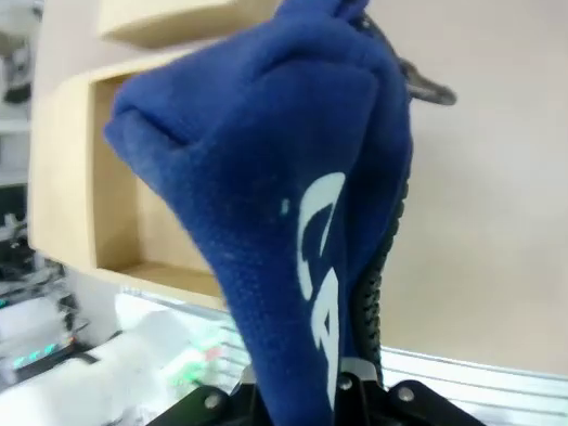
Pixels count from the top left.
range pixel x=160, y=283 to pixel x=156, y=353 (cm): 27
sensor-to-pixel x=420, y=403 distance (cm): 9
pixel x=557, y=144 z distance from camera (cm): 29
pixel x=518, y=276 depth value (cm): 32
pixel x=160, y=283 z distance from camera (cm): 38
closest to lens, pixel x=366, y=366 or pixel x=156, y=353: pixel x=366, y=366
